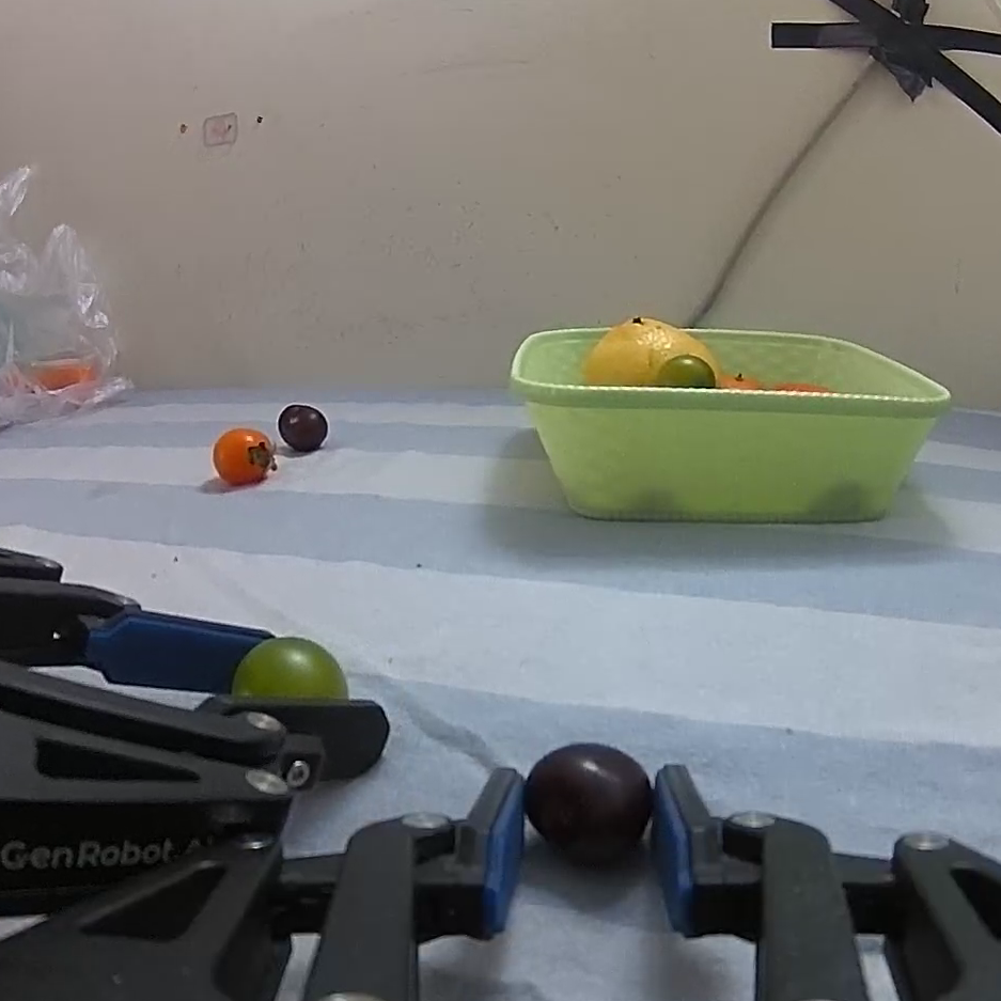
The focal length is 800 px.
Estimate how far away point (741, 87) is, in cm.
42.6
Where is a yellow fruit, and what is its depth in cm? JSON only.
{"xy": [630, 355], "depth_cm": 33.6}
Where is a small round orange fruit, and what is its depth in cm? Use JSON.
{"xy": [244, 455], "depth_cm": 34.1}
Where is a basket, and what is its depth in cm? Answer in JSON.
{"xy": [630, 451], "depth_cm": 27.8}
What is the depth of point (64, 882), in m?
0.080
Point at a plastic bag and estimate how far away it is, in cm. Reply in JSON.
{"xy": [13, 325], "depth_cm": 52.9}
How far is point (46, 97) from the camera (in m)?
0.483
